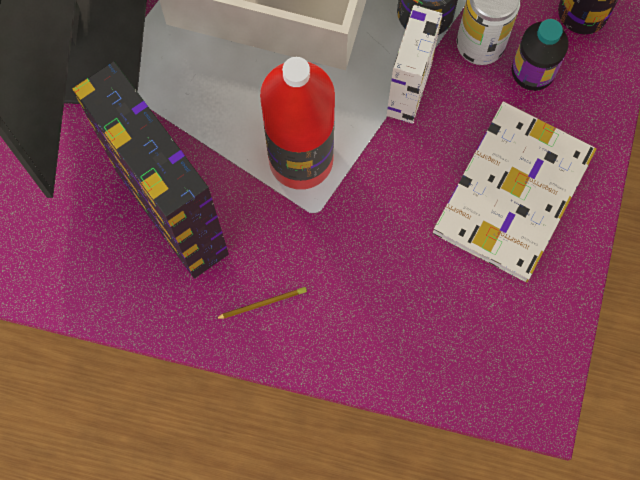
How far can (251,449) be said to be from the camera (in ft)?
7.380

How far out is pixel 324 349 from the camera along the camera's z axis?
1600 mm

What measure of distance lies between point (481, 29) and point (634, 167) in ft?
2.956

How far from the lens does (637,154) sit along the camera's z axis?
2.393 m

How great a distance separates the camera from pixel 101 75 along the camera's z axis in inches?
54.11

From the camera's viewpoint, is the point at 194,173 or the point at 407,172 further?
the point at 407,172

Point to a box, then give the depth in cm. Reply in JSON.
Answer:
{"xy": [413, 63], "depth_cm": 151.8}

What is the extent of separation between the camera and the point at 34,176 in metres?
1.484

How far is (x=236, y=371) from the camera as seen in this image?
1.593 metres

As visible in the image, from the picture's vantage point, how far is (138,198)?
5.202ft

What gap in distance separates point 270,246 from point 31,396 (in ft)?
2.761

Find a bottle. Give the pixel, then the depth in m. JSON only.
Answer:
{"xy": [540, 55], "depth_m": 1.595}

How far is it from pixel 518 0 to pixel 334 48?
0.250 metres

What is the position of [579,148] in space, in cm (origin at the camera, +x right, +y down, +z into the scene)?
(34.9, -12.3, 164.9)

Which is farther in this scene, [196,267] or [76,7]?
[76,7]

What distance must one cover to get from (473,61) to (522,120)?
0.109 meters

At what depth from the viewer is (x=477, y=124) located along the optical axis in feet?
5.510

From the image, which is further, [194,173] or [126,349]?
[126,349]

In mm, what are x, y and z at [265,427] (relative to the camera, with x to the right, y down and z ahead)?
(-100, 345, 2260)
